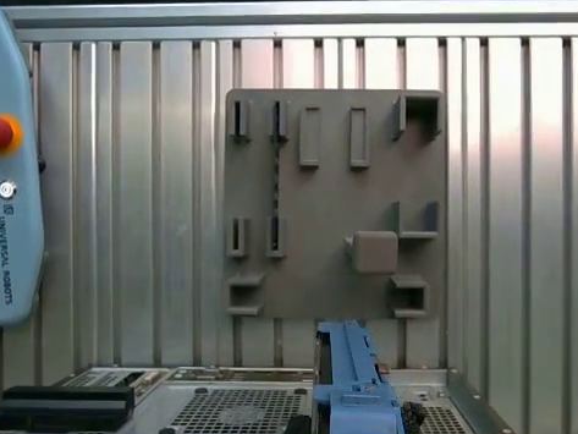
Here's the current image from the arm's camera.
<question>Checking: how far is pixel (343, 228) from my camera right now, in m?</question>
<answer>Maybe 0.454 m.</answer>
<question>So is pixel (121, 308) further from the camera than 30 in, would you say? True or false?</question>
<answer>False</answer>
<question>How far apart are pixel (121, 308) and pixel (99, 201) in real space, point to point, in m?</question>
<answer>It comes to 0.107 m.</answer>
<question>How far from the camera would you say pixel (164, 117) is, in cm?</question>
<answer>That's 48.0 cm.</answer>
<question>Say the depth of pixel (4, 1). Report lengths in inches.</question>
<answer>About 54.5 in.</answer>
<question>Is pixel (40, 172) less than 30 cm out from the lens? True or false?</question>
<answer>False</answer>
